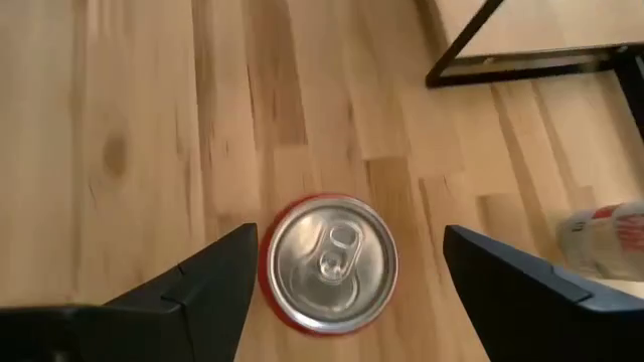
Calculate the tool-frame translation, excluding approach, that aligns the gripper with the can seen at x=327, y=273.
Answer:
left: 0.011 meters, down: 0.025 meters
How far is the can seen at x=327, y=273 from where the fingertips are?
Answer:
0.031 meters
